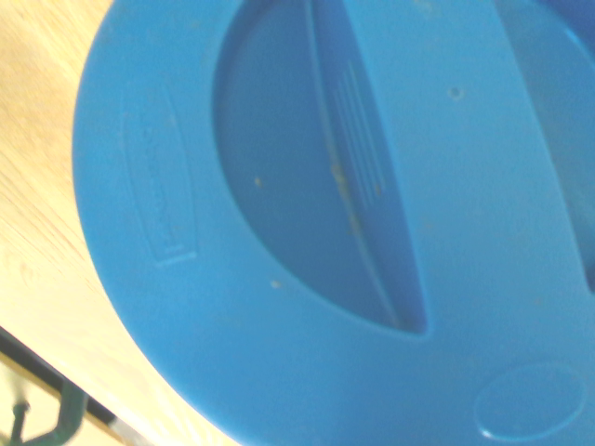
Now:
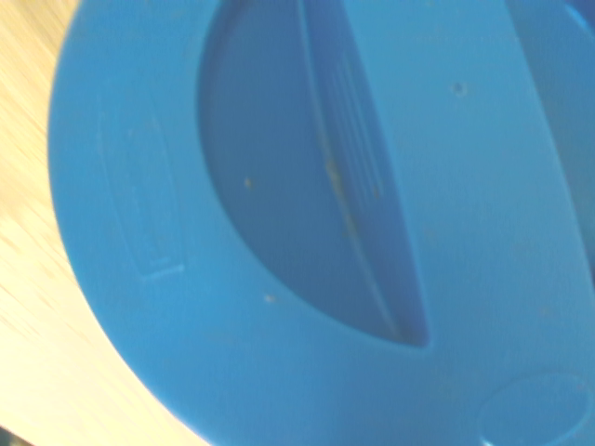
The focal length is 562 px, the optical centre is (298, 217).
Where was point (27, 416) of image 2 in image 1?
[94, 371]
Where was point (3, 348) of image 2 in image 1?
[77, 302]
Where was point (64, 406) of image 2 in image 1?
[129, 364]
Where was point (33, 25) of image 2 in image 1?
out of view
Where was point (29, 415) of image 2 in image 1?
[96, 370]
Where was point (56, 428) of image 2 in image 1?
[119, 385]
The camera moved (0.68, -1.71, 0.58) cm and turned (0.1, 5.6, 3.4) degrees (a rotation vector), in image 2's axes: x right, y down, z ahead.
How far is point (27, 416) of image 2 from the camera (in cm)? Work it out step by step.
In image 1: (94, 371)
Lens distortion: small
Corrected for the turn = (94, 371) rotated by (-0.1, -5.6, -3.4) degrees = (39, 392)
Parallax in y = 392 - 416 = -24 px
Pixels from centre = 392 - 217 = 175 px
Depth = (focal length * move down - pixels from centre * move ahead) / parallax = (562 * (-1.71) - 175 * 0.58) / (-24) = (-961.02 - 101.5) / (-24) = -1062.52 / (-24) = 44.3 cm
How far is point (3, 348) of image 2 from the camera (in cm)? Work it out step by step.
In image 1: (77, 302)
Lens distortion: small
Corrected for the turn = (77, 302) rotated by (-0.1, -5.6, -3.4) degrees = (17, 322)
Parallax in y = 322 - 348 = -26 px
Pixels from centre = 322 - 217 = 105 px
Depth = (focal length * move down - pixels from centre * move ahead) / parallax = (562 * (-1.71) - 105 * 0.58) / (-26) = (-961.02 - 60.9) / (-26) = -1021.92 / (-26) = 39.3 cm
